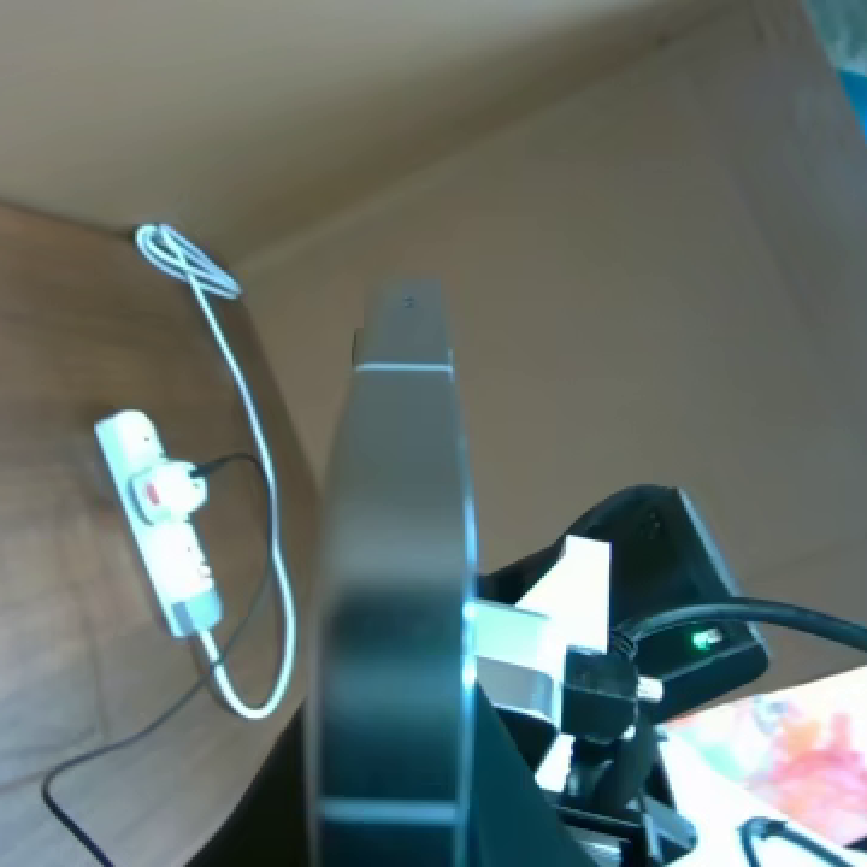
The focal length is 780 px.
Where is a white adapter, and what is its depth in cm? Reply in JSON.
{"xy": [157, 485], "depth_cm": 65.2}
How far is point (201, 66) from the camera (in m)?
0.611
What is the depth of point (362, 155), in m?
0.908
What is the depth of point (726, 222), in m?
0.914
